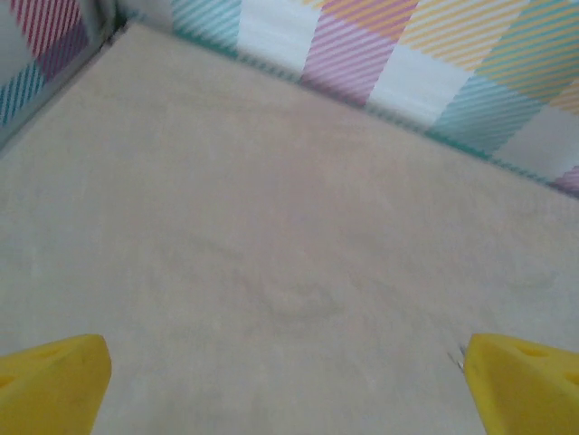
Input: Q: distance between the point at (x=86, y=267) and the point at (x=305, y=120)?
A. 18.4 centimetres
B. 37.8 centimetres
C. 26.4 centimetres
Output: C. 26.4 centimetres
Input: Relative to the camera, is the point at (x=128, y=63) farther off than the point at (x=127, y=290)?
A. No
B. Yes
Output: B. Yes
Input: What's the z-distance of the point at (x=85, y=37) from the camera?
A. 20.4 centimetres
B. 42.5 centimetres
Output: B. 42.5 centimetres
